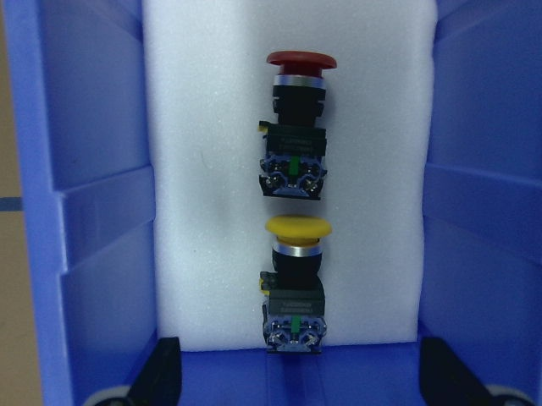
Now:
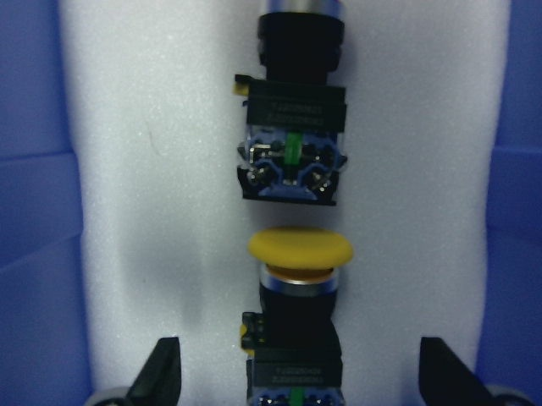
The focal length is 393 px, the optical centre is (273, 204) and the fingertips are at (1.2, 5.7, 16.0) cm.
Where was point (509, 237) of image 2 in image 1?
[438, 223]
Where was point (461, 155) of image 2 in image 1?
[404, 168]
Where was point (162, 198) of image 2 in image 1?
[208, 195]
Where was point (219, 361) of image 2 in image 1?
[244, 306]
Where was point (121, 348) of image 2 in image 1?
[177, 297]
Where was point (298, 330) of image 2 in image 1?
[296, 279]
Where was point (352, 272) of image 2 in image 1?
[333, 246]
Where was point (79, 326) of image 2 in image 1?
[150, 281]
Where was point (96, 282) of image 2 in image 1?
[163, 252]
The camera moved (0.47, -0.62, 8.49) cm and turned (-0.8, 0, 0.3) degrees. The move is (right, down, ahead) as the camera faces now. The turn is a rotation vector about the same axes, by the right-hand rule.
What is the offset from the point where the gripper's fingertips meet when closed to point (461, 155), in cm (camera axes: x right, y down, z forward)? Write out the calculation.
Same point in image 1: (404, 168)
Lens distortion: small
With the camera's turn undone = (404, 168) rotated by (0.8, 0, -0.3) degrees = (404, 162)
Shift in x = 404 - 461 = -57 px
Pixels from centre = 404 - 273 = 131 px
Depth = (focal length · move right - pixels from centre · move ahead) / shift = (393 · 0.47 - 131 · 8.49) / (-57) = (184.71 - 1112.19) / (-57) = -927.48 / (-57) = 16.3 cm
Right of the camera = (x - centre x) · depth / focal length = (461 - 273) · 16.3 / 393 = 7.8 cm
Down from the camera = (y - centre y) · depth / focal length = (155 - 204) · 16.3 / 393 = -2.0 cm
Offset = (right, down, depth) - fingertips = (7.8, -2.0, 16.3) - (1.2, 5.7, 16.0) = (6.6, -7.7, 0.3) cm
If I closed now, would that point be between the fingertips? no
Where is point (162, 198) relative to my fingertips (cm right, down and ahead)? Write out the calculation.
Same point in image 1: (208, 195)
Lens distortion: small
With the camera's turn undone = (208, 195) rotated by (0.8, 0, -0.3) degrees = (208, 190)
Shift in x = 208 - 162 = 46 px
Pixels from centre = 208 - 273 = -65 px
Depth = (focal length · move right - pixels from centre · move ahead) / shift = (393 · 0.47 - (-65) · 8.49) / 46 = (184.71 - (-551.85)) / 46 = 736.56 / 46 = 16.0 cm
Right of the camera = (x - centre x) · depth / focal length = (162 - 273) · 16.0 / 393 = -4.5 cm
Down from the camera = (y - centre y) · depth / focal length = (198 - 204) · 16.0 / 393 = -0.2 cm
Offset = (right, down, depth) - fingertips = (-4.5, -0.2, 16.0) - (1.2, 5.7, 16.0) = (-5.7, -5.9, 0.0) cm
If I closed now, would that point be between the fingertips? no
